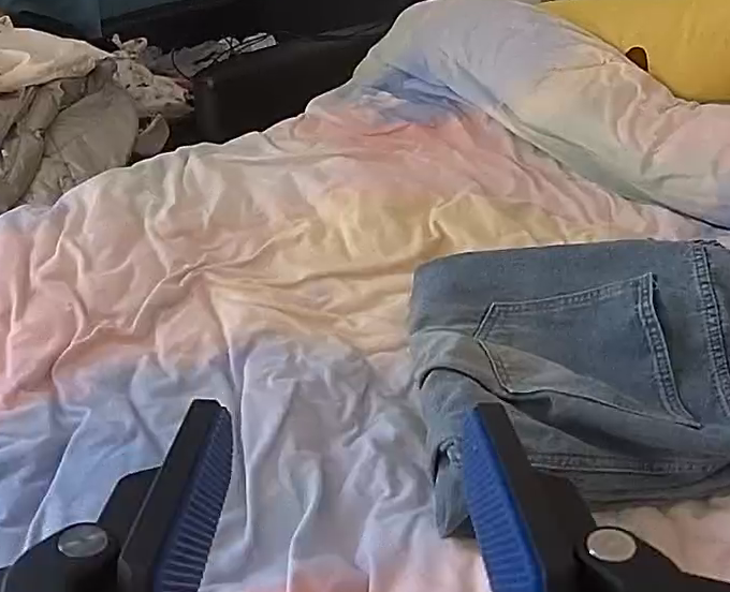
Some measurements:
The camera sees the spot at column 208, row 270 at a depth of twenty-five inches.
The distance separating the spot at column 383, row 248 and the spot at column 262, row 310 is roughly six inches.
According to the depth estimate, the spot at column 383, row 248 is twenty-six inches from the camera.
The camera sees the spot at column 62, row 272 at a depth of twenty-four inches.
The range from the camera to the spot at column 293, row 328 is twenty-three inches.
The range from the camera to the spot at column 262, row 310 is twenty-four inches.
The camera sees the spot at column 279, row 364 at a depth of twenty-two inches.
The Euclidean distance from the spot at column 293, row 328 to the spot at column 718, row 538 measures fifteen inches.
